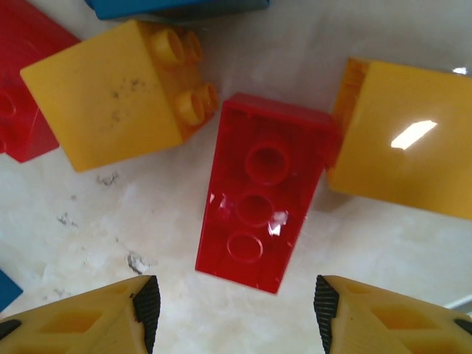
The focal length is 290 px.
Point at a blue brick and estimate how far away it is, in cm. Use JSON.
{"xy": [186, 10], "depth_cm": 7.3}
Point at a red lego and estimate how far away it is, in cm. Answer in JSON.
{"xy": [274, 145], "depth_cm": 8.0}
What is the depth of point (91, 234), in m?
0.143
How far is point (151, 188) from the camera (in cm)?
12.4
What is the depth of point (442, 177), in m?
0.068
